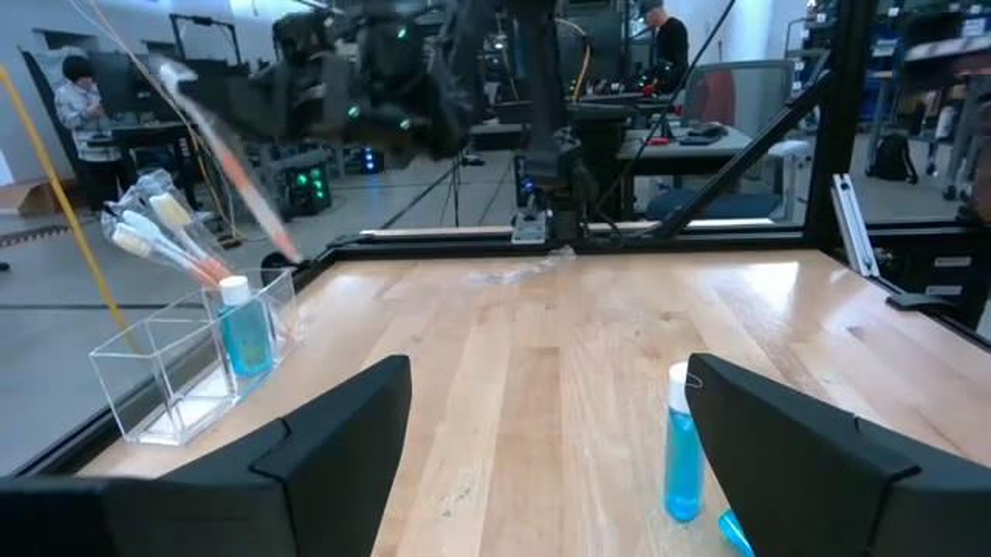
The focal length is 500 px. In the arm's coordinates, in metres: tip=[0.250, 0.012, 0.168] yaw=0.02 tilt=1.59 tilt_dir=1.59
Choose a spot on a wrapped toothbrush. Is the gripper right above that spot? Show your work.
Wrapped toothbrush: pixel (225, 147)
Where the gripper would land: below the image
Error right in the image ≈ -0.230 m
Error up in the image ≈ 0.320 m
Image right, in the arm's axes = (cos(yaw), sin(yaw)) = (cos(0.02), sin(0.02)) = (1.000, 0.020)
Image up, in the arm's axes = (-sin(yaw), cos(yaw)) = (-0.020, 1.000)
Move = error right × image right + error up × image up = -0.230 × (1.000, 0.020) + 0.320 × (-0.020, 1.000) = (-0.236, 0.315) m
Target = tip + move = (0.250, 0.012) + (-0.236, 0.315) = (0.014, 0.327) m
Length of the move = √((-0.236)² + 0.315²) = 0.394 m
Lined up (within 0.02 m)? 0.394 ≥ 0.02, so no
